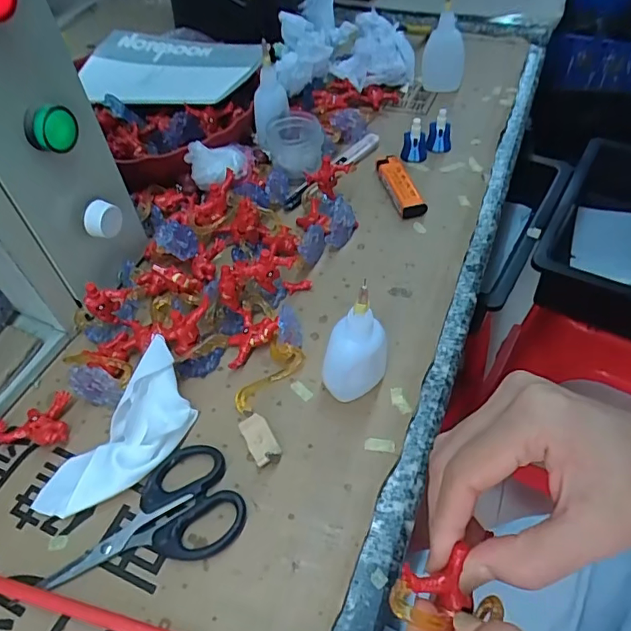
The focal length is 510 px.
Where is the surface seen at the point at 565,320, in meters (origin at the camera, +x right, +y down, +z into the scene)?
(0.345, 0.007, 0.710)

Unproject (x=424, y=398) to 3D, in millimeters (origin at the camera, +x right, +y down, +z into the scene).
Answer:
(74, 56, 350)

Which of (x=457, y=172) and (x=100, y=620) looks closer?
(x=100, y=620)

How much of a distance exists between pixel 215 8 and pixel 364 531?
70.8 cm

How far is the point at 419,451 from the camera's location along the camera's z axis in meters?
0.326

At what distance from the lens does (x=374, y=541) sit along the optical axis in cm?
29.4

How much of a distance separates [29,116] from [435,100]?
400mm

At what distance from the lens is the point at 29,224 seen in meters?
0.331

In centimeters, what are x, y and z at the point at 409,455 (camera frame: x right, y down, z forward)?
(5.9, 8.9, 32.5)

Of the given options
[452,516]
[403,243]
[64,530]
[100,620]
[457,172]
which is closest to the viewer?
[452,516]

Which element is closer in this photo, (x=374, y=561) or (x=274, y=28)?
(x=374, y=561)

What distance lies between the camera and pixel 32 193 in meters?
0.330

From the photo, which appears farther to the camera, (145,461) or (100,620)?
(145,461)

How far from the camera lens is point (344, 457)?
0.319m

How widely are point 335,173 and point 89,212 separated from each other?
20.3cm

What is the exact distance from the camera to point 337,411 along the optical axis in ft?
1.119

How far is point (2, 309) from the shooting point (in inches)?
14.90

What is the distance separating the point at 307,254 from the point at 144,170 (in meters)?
0.190

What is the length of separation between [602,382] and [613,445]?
1.894 ft

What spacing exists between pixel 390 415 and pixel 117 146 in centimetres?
35.3

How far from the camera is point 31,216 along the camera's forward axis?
33.0cm

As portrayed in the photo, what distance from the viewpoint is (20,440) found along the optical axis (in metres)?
0.339

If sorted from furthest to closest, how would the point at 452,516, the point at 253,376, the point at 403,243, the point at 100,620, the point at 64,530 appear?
the point at 403,243 > the point at 253,376 > the point at 64,530 > the point at 100,620 > the point at 452,516
